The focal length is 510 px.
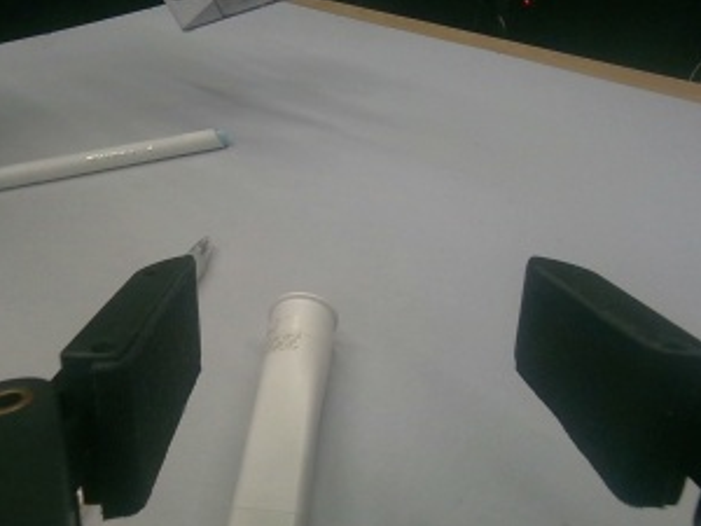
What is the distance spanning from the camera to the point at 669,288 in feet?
0.76

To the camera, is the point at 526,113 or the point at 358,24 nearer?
the point at 526,113

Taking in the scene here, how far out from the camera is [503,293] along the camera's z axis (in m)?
0.23

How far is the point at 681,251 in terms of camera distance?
0.25 meters

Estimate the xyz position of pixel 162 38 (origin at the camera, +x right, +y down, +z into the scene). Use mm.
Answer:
(-193, -230, 501)

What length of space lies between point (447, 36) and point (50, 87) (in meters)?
0.40

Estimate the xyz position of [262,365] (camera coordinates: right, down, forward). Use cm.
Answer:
(-2.9, 3.4, 16.8)

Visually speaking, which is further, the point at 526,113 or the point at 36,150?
the point at 526,113

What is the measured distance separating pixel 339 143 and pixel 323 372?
19.7cm

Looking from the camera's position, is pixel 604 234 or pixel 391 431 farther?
pixel 604 234

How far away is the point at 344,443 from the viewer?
6.69 inches

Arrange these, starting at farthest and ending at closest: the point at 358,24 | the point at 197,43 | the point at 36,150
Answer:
1. the point at 358,24
2. the point at 197,43
3. the point at 36,150

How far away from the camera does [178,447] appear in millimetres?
166

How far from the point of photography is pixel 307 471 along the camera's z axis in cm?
14.3

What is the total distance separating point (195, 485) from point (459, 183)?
0.21 meters

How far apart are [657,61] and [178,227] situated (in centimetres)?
176.7

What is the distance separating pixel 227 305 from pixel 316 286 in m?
0.04

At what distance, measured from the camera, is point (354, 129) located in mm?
346

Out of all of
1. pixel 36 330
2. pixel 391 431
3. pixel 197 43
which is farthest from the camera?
pixel 197 43

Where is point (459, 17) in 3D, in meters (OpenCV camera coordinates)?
(0.332, -0.759, 1.592)

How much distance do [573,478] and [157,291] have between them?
0.15 meters

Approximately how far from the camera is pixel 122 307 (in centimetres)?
7.3

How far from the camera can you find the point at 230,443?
0.17 m
